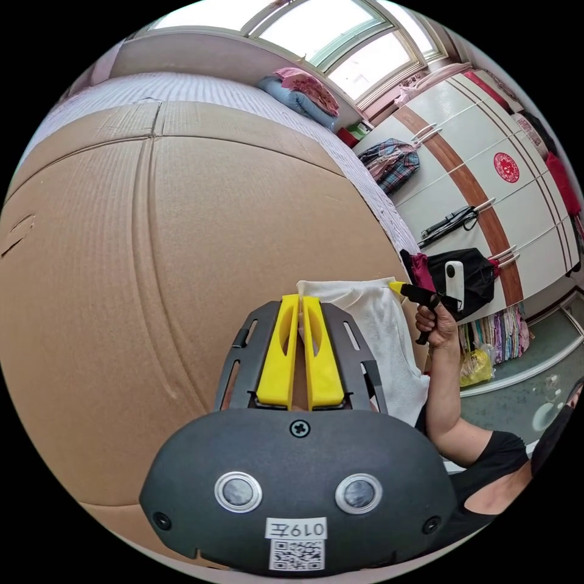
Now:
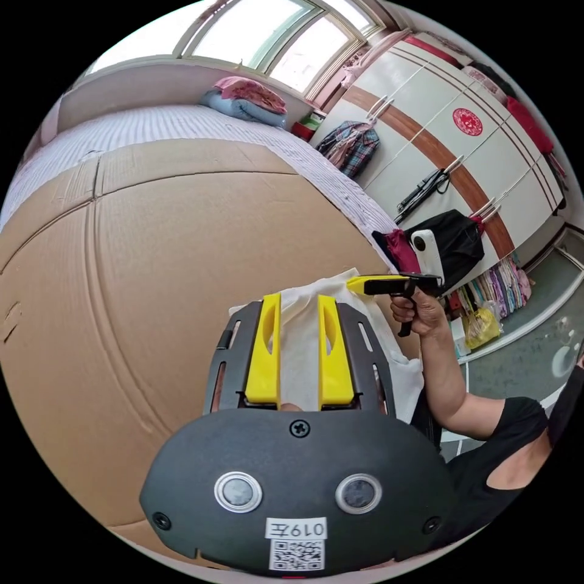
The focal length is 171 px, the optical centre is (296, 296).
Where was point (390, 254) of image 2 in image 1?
[412, 275]
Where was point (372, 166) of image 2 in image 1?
[407, 188]
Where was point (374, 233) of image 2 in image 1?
[402, 252]
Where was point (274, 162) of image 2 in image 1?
[326, 159]
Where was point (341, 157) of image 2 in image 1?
[380, 172]
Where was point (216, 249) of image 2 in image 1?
[277, 221]
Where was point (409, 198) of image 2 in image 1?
[435, 226]
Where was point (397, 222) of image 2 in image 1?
[420, 247]
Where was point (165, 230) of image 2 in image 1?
[228, 187]
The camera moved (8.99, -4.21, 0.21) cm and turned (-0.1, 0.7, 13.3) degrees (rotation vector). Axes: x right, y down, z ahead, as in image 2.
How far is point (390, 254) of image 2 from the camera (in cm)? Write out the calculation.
Same point in image 1: (412, 275)
Lens distortion: too large to triangulate
Depth: about 84.3 cm
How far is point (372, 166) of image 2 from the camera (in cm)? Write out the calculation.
Same point in image 1: (407, 188)
Lens distortion: too large to triangulate
Depth: about 187.9 cm
